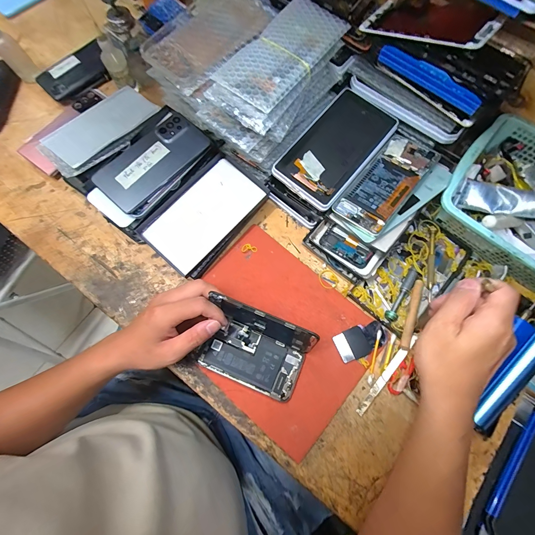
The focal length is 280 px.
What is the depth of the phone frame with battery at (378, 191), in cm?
38.8
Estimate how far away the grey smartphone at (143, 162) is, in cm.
39.2
